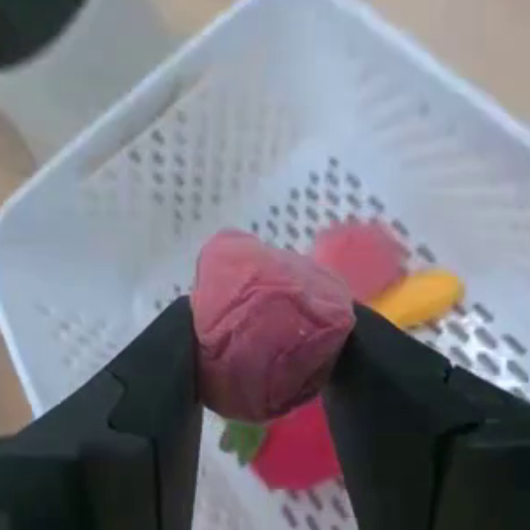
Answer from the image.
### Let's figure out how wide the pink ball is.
2.4 centimetres

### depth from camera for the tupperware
22.2 centimetres

